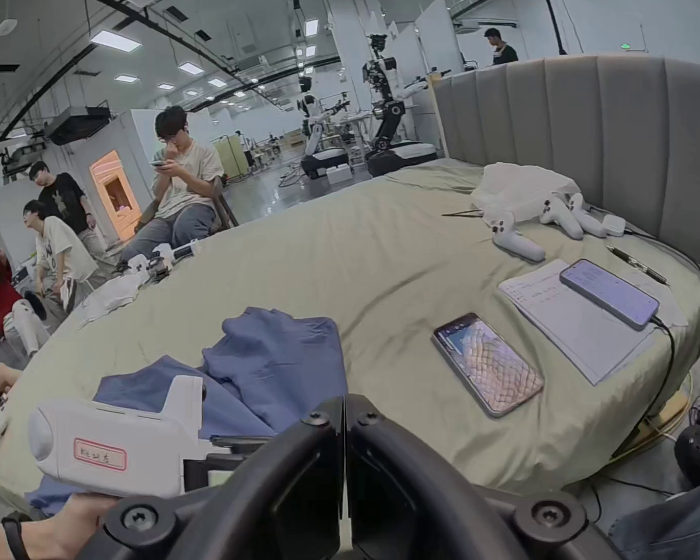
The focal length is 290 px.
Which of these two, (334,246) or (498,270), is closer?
(498,270)

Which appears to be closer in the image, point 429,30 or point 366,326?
point 366,326

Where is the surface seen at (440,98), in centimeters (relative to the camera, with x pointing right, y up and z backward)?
(37.5, 74.3, -100.3)

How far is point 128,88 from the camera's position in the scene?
4.85 m

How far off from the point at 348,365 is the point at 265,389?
11.4cm

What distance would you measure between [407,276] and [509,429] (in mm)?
320

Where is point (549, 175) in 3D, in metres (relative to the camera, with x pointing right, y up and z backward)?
(0.449, 0.231, -0.527)

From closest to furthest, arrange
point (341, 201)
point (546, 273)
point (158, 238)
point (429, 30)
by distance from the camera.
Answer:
1. point (546, 273)
2. point (341, 201)
3. point (158, 238)
4. point (429, 30)

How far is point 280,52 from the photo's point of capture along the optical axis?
19.589ft

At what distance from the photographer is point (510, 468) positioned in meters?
0.20

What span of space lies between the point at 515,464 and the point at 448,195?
0.73m

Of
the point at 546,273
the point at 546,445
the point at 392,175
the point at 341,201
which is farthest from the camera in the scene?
the point at 392,175

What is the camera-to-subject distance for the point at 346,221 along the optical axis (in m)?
0.83

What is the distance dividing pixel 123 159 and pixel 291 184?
196.13 inches

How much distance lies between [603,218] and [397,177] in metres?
0.78

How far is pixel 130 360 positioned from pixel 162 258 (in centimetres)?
55.1

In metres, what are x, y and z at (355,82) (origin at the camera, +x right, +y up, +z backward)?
(0.117, 3.944, -4.935)

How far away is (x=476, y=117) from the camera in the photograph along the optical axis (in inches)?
32.87

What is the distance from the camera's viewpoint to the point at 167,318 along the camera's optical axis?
62.7 centimetres

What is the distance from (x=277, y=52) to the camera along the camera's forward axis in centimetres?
596.5

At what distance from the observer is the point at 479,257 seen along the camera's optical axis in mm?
499

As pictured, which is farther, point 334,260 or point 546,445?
point 334,260

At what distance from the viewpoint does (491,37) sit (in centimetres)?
280.2
